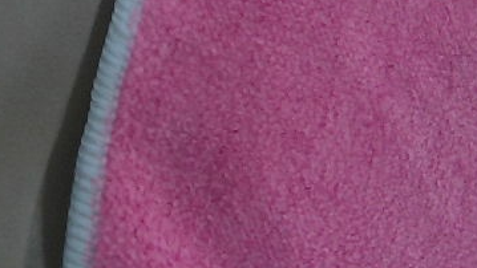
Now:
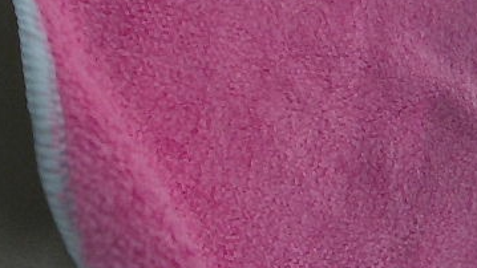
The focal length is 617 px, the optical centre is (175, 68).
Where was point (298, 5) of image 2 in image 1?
[423, 1]
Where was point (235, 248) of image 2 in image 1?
[354, 249]
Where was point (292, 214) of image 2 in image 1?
[410, 216]
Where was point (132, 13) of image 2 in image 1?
[267, 1]
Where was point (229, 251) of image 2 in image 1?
[348, 251]
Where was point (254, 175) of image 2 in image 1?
[375, 174]
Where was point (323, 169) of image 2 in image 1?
[442, 171]
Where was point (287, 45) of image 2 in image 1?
[412, 41]
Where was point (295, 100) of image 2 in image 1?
[417, 98]
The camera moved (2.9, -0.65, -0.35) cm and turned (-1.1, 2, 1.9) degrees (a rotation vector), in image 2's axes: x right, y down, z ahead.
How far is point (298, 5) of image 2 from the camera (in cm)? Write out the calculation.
Match in image 1: (423, 1)
Lens distortion: small
Without the rotation = (423, 1) rotated by (1.1, -2, -1.9) degrees = (396, -18)
Shift in x = 396 - 298 = 98 px
Pixels from centre = 396 - 175 = 221 px
Depth = (focal length * move right - pixels from centre * move ahead) / shift = (617 * 2.9 - 221 * (-0.35)) / 98 = (1789.3 - (-77.35)) / 98 = 1866.65 / 98 = 19.0 cm
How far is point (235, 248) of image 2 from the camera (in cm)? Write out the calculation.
Match in image 1: (354, 249)
Lens distortion: small
Without the rotation = (354, 249) rotated by (1.1, -2, -1.9) degrees = (336, 229)
Shift in x = 336 - 235 = 101 px
Pixels from centre = 336 - 175 = 161 px
Depth = (focal length * move right - pixels from centre * move ahead) / shift = (617 * 2.9 - 161 * (-0.35)) / 101 = (1789.3 - (-56.35)) / 101 = 1845.65 / 101 = 18.3 cm
